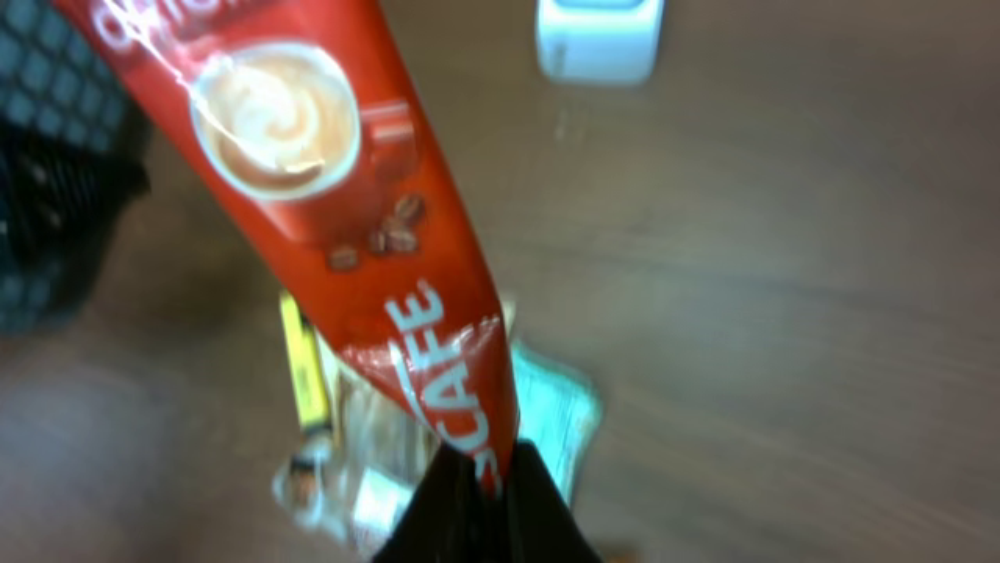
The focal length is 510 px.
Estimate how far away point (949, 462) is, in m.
0.31
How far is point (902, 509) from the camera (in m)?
0.32
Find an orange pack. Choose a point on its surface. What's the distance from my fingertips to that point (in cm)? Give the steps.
Where the fingertips would meet: at (494, 465), depth ~ 9.5 cm
Orange pack: at (266, 78), depth ~ 5.8 cm
Forward = object depth - fingertip depth = 5.8 - 9.5 = -3.7 cm
Right of the fingertips ~ -2.6 cm
Down from the fingertips ~ -5.8 cm
Total distance = sqrt(forward**2 + right**2 + down**2) = sqrt((-3.7)**2 + (-2.6)**2 + (-5.8)**2) = 7.4 cm
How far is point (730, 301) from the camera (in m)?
0.36
